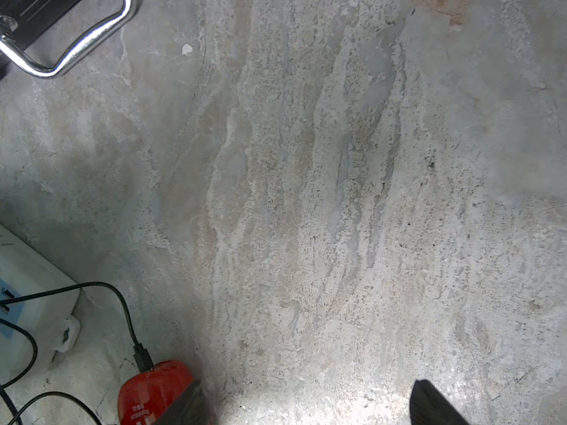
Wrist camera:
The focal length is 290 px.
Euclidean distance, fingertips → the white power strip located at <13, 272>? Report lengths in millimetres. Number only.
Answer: 256
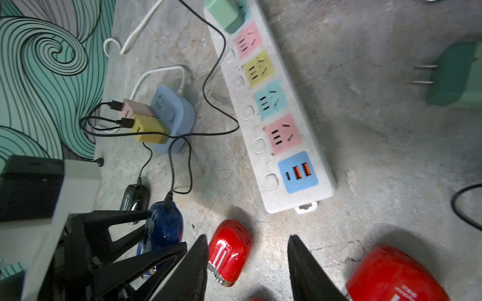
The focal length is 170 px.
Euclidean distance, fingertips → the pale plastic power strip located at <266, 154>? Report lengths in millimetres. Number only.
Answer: 114
